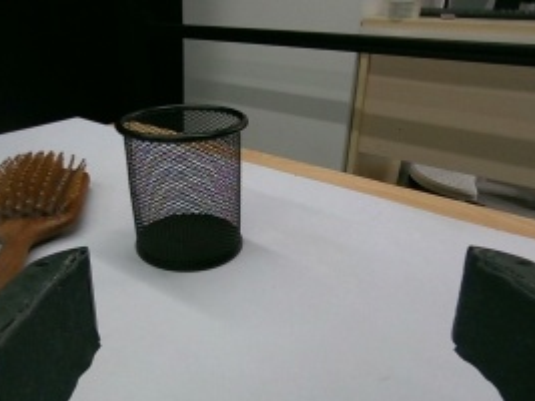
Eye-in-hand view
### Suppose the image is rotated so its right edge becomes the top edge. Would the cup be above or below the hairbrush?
above

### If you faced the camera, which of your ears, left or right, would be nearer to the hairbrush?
right

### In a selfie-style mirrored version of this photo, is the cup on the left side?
no

